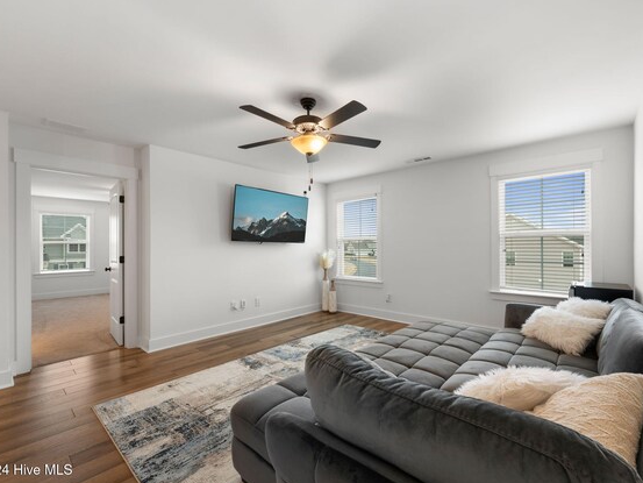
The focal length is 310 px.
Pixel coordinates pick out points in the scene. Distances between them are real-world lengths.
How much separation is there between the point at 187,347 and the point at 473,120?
4.11 meters

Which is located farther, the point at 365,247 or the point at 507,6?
the point at 365,247

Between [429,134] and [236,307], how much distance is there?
3.47m

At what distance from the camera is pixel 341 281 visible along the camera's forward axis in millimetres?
5861

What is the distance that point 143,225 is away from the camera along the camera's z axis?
4.02 metres

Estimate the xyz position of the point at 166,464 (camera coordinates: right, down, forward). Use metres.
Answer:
(-0.88, 1.28, 1.85)

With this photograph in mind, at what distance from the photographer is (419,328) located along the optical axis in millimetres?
2726

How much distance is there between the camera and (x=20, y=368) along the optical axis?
327 cm

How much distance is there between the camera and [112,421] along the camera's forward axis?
232cm

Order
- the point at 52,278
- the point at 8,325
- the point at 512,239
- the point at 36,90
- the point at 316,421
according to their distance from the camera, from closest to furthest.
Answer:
1. the point at 316,421
2. the point at 36,90
3. the point at 8,325
4. the point at 512,239
5. the point at 52,278

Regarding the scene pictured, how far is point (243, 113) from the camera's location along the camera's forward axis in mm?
2953

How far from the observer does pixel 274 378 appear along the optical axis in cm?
295

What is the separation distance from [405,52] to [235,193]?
3.03 meters

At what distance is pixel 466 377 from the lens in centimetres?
168

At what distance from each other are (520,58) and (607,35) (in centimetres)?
45

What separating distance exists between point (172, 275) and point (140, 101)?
2.08 metres

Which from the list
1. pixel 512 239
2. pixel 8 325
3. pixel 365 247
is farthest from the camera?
pixel 365 247

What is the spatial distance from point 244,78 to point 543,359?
111 inches

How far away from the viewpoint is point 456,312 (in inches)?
169

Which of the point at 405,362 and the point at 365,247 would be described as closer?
the point at 405,362

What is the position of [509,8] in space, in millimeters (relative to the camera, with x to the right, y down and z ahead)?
(1001, -1229, 1621)

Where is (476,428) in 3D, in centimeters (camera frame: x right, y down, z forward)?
(35, 42, 69)

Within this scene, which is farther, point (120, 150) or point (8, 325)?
point (120, 150)
